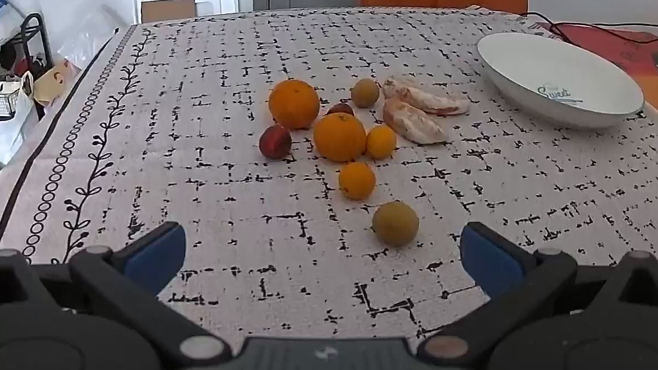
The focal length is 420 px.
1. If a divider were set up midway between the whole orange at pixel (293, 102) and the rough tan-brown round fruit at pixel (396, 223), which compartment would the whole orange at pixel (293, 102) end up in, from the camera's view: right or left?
Left
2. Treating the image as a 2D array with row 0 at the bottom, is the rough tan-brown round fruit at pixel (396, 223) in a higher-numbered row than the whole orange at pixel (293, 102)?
No
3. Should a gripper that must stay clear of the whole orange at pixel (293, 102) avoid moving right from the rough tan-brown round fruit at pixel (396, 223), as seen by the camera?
No
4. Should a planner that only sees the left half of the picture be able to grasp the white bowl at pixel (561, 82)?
No
